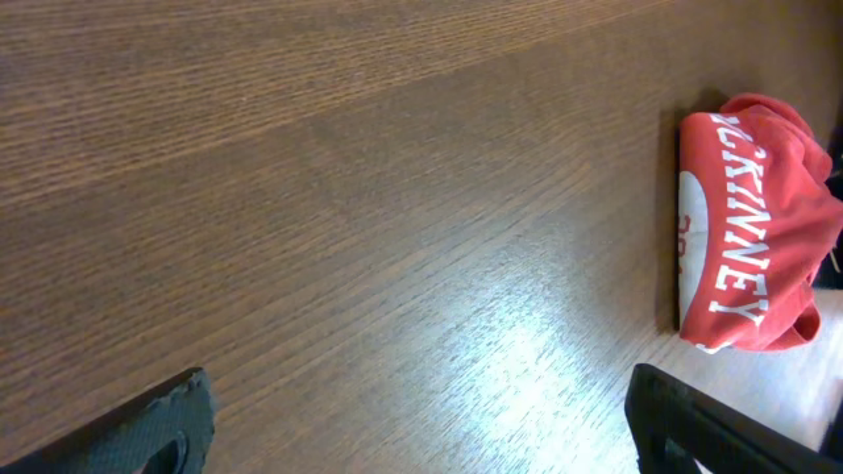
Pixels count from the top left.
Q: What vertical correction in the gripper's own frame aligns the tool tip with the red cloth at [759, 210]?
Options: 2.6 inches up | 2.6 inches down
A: 2.6 inches down
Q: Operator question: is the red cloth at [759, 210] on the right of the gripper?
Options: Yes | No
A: Yes
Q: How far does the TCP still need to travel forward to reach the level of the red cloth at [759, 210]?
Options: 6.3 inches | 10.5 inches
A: 10.5 inches
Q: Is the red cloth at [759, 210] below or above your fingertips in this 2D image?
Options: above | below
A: above
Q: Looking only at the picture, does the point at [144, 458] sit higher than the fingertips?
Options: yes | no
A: no
